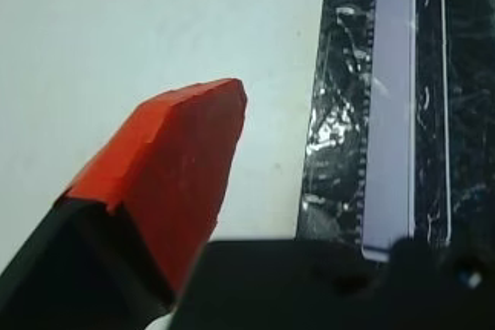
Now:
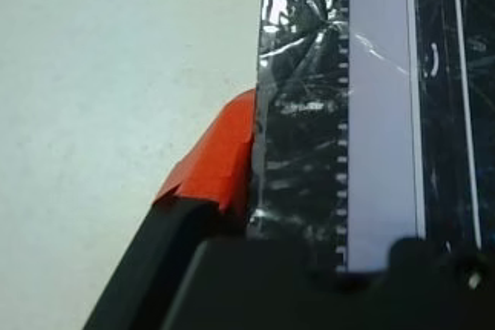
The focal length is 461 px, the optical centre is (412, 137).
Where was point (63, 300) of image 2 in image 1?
out of view
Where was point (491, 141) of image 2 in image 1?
moved
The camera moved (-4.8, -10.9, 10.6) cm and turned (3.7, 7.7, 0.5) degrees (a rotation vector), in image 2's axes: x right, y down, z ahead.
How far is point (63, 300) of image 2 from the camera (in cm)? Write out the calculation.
Match in image 1: out of view, so can't triangulate
Depth by eye ~ 8.8 cm
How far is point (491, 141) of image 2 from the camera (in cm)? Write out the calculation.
Match in image 1: it moved, so can't triangulate
Depth by eye ~ 8.7 cm
